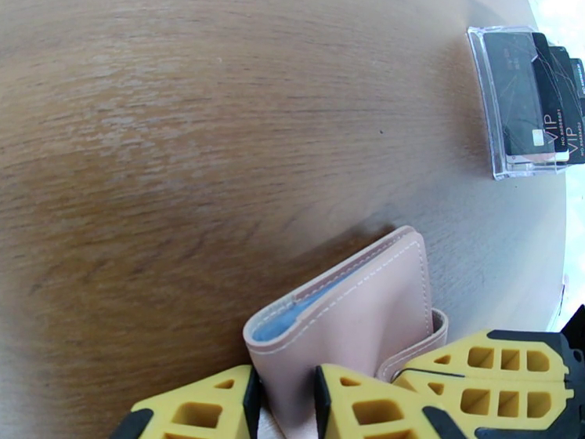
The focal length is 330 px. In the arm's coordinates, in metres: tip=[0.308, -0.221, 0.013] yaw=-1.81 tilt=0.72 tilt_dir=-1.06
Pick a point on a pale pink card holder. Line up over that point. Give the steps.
Pale pink card holder: pixel (360, 306)
Going straight down, the gripper lands at: (301, 371)
Error right in the picture: about 0.018 m
Error up in the picture: about 0.018 m
Picture right, in the arm's axes = (cos(yaw), sin(yaw)) = (cos(-1.81), sin(-1.81)) = (-0.237, -0.972)
Picture up, in the arm's axes = (-sin(yaw), cos(yaw)) = (0.972, -0.237)
Move = error right * picture right + error up * picture up = 0.018 * (-0.237, -0.972) + 0.018 * (0.972, -0.237) = (0.013, -0.022) m
Target = tip + move = (0.308, -0.221) + (0.013, -0.022) = (0.321, -0.243) m
Distance to move = sqrt(0.013^2 + (-0.022)^2) = 0.026 m
Already lined up (within 0.02 m)? 0.026 >= 0.02, so no
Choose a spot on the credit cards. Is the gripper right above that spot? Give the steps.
Credit cards: pixel (541, 96)
Going straight down, the gripper lands at: (301, 371)
Error right in the picture: about 0.163 m
Error up in the picture: about 0.120 m
Picture right, in the arm's axes = (cos(yaw), sin(yaw)) = (cos(-1.81), sin(-1.81)) = (-0.237, -0.972)
Picture up, in the arm's axes = (-sin(yaw), cos(yaw)) = (0.972, -0.237)
Move = error right * picture right + error up * picture up = 0.163 * (-0.237, -0.972) + 0.120 * (0.972, -0.237) = (0.078, -0.187) m
Target = tip + move = (0.308, -0.221) + (0.078, -0.187) = (0.386, -0.408) m
Distance to move = sqrt(0.078^2 + (-0.187)^2) = 0.203 m
Lined up (within 0.02 m)? 0.203 >= 0.02, so no
